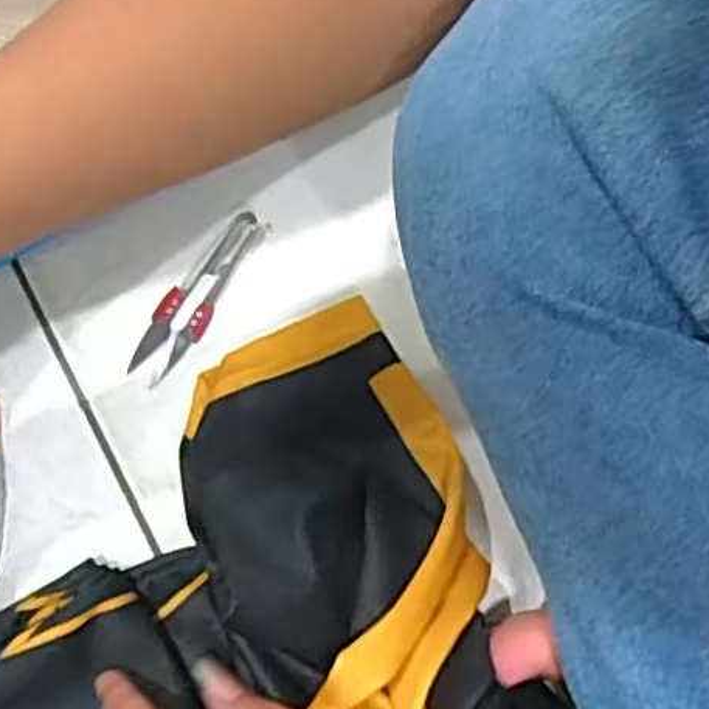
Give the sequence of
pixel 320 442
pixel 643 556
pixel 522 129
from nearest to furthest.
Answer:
pixel 522 129, pixel 643 556, pixel 320 442

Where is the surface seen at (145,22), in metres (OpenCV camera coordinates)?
(-0.064, -0.101, 0.285)

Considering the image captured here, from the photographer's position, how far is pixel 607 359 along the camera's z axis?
0.266m

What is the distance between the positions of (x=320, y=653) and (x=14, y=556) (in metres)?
0.148

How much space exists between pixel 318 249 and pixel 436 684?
0.225 m

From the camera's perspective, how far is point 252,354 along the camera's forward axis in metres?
0.457

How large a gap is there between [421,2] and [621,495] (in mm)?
161

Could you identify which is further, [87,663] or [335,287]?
[335,287]

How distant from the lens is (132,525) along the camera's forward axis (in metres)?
0.422

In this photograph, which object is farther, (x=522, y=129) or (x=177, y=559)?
(x=177, y=559)

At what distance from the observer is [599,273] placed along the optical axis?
26.2cm

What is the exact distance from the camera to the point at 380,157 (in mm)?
505

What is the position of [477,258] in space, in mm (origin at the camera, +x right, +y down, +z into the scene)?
(34, -27, 274)

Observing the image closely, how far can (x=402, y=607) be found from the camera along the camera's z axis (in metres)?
0.374

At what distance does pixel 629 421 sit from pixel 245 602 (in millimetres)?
169

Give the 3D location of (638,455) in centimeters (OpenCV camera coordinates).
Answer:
(7.7, 2.8, 27.4)

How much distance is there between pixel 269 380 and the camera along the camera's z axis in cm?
44.9

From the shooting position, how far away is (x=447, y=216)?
276 millimetres

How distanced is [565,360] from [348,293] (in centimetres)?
21.9

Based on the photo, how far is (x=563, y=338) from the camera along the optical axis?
0.884ft

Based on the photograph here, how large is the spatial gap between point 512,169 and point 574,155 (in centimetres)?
1.6

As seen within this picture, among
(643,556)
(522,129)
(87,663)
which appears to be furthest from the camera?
(87,663)
